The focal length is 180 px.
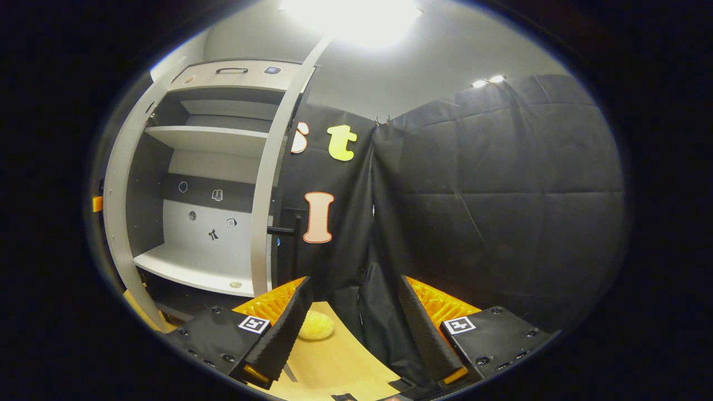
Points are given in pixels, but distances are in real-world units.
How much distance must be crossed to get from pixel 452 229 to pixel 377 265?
554mm

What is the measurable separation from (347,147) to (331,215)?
0.485 m

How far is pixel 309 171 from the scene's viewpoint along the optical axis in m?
0.936

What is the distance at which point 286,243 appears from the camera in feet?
2.818

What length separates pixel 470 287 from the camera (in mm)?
496

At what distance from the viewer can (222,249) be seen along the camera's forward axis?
1.696ft

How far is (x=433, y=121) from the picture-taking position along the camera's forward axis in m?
0.751

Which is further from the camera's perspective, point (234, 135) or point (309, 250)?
point (309, 250)

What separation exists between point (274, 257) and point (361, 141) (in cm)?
100.0

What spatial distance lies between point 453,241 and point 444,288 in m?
0.231

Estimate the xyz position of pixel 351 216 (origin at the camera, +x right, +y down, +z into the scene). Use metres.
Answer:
(-0.040, 0.079, 1.056)

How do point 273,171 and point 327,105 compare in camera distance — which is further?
point 327,105

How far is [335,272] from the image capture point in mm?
996

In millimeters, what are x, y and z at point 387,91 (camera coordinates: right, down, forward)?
(237, -1011, 1125)

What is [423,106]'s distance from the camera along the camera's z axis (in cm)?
82.5

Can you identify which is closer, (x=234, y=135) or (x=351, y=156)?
(x=234, y=135)

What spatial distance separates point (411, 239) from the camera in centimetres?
81.1
